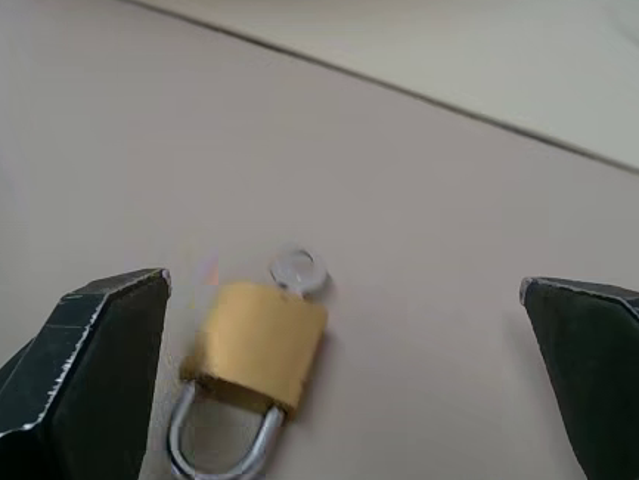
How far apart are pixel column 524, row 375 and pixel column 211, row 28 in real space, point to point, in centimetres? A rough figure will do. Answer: around 15 cm
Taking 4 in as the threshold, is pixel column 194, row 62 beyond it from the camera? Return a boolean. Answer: true
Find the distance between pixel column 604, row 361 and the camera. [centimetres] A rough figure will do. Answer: around 8 cm
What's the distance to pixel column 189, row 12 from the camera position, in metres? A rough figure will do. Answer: around 0.20 m
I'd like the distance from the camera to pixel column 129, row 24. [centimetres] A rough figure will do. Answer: around 20 cm
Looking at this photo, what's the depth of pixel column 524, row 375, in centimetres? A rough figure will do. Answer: around 11 cm
